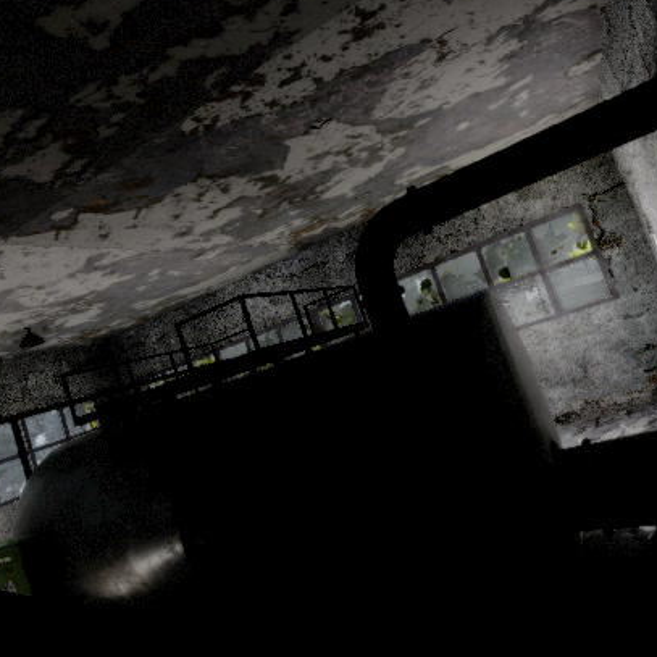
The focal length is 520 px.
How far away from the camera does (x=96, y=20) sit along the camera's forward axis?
4.23 m

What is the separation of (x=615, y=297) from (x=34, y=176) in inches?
477

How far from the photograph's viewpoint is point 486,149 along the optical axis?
38.3 feet

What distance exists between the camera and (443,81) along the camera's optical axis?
7465mm

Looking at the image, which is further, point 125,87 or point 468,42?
point 468,42

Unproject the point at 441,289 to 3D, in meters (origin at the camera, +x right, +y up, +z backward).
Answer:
(3.12, 1.10, -14.10)

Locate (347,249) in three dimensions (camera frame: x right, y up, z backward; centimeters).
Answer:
(59, 238, -1516)

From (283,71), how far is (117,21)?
2044mm

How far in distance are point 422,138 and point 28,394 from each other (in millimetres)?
14859

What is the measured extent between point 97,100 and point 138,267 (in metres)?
6.78

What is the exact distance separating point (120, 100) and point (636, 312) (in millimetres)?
11768

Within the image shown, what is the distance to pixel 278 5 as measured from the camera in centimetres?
474

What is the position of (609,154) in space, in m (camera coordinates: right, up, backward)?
(6.68, 4.16, -11.87)

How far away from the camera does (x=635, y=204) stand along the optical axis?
1146 centimetres

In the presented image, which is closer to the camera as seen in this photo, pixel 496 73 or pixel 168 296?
pixel 496 73

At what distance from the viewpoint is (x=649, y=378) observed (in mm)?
12090

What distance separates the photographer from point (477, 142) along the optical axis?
10955 mm

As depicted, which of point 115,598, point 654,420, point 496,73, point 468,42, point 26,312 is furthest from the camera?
point 26,312

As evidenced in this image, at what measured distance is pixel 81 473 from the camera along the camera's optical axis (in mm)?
9079

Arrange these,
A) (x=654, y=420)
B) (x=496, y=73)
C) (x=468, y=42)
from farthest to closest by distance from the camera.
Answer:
(x=654, y=420) → (x=496, y=73) → (x=468, y=42)

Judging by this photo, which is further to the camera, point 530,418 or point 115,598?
point 115,598

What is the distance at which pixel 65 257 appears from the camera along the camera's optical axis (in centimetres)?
958

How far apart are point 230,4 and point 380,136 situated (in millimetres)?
4632
